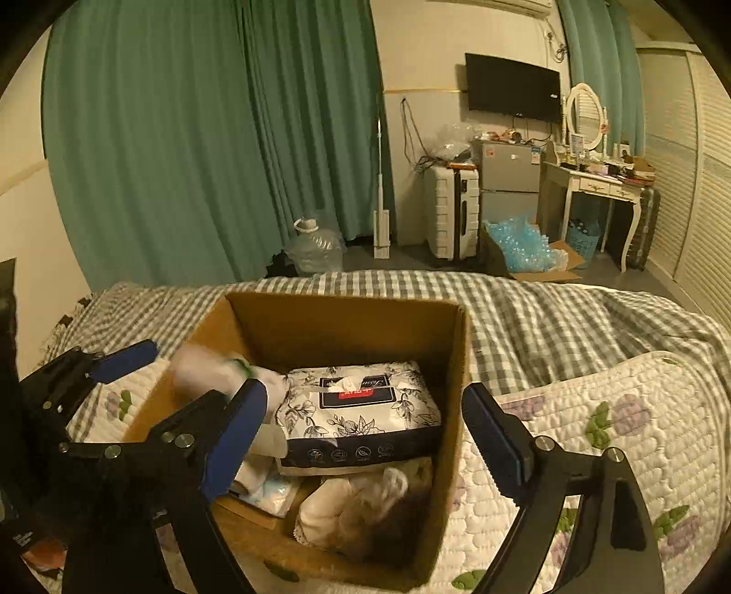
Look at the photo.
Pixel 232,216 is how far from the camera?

1.47 m.

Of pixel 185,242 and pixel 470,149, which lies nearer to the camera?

Pixel 185,242.

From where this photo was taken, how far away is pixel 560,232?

1.52 m.

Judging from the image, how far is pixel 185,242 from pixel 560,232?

2.21 m.

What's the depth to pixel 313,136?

1.71 m.

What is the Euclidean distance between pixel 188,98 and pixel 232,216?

0.77 m.

